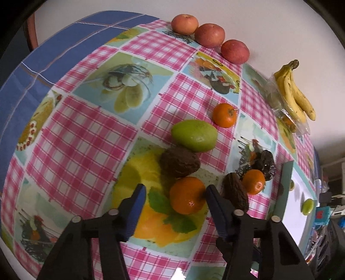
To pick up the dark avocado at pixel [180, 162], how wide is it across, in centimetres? 3.9 centimetres
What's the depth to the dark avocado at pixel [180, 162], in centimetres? 12.2 centimetres
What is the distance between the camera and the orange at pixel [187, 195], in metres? 0.113 metres
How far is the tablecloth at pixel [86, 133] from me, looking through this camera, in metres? 0.126 metres
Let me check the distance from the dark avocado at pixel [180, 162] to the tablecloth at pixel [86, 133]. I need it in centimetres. 11.0 centimetres
